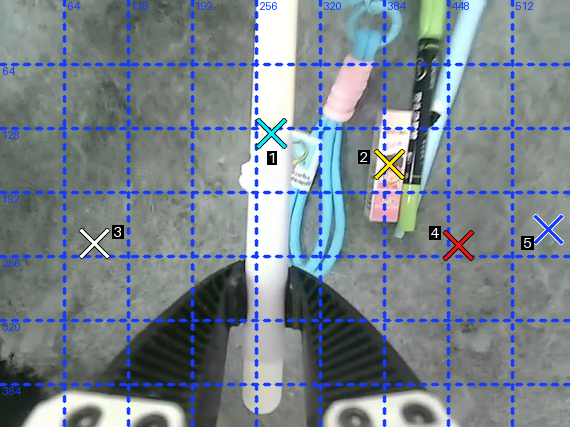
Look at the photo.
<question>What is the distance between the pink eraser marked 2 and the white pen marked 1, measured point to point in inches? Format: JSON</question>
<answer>{"value_in": 4.2}</answer>
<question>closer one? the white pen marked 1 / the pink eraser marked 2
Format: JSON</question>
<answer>{"value": "white pen"}</answer>
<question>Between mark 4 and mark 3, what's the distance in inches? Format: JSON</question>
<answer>{"value_in": 8.3}</answer>
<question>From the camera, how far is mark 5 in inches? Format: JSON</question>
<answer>{"value_in": 9.6}</answer>
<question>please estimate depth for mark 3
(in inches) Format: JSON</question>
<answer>{"value_in": 8.8}</answer>
